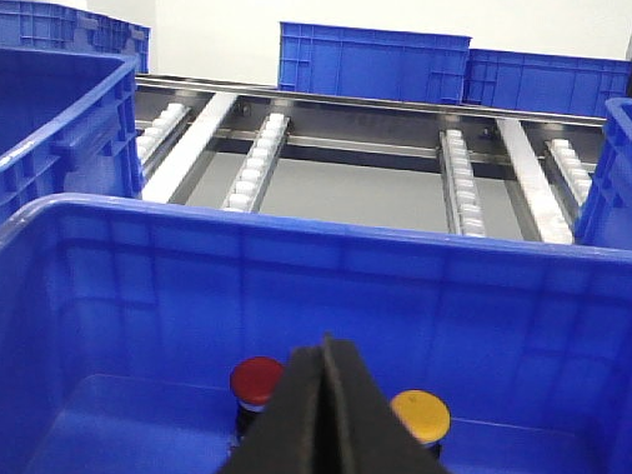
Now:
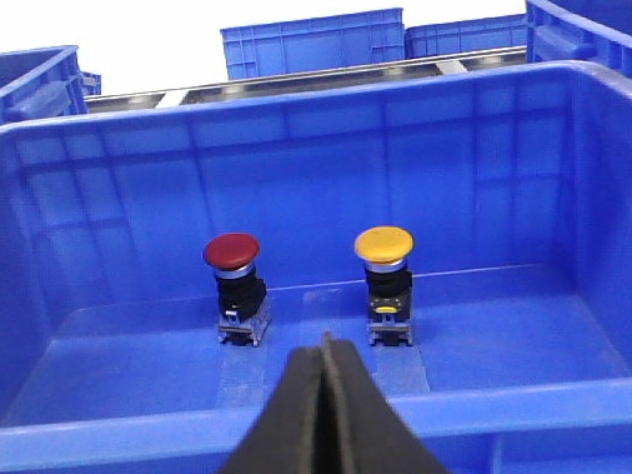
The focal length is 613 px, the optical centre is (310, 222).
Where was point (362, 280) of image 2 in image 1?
hidden
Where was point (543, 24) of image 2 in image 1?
[624, 149]
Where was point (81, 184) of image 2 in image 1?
[120, 267]
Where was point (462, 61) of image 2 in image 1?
[523, 123]
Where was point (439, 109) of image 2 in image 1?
[505, 275]
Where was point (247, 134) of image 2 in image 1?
[300, 257]
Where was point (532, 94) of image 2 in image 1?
[607, 282]
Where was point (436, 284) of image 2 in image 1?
[459, 434]
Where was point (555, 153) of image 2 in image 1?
[616, 341]
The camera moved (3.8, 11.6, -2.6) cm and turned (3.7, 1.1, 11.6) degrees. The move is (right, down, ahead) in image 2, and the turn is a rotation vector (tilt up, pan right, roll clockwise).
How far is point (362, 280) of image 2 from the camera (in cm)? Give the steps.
In image 1: hidden, so can't triangulate
Depth ≈ 50.0 cm
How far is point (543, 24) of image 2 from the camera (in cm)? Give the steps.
In image 1: (624, 149)
Lens distortion: small
Without the rotation = (624, 149) rotated by (-3.7, -1.1, -11.6) degrees = (590, 130)
Parallax in y = 130 - 24 = 106 px
Pixels from centre = 130 - 222 = -92 px
Depth = (focal length * move down - pixels from centre * move ahead) / parallax = (613 * 11.6 - (-92) * (-2.6)) / 106 = (7110.8 - 239.2) / 106 = 6871.6 / 106 = 64.8 cm
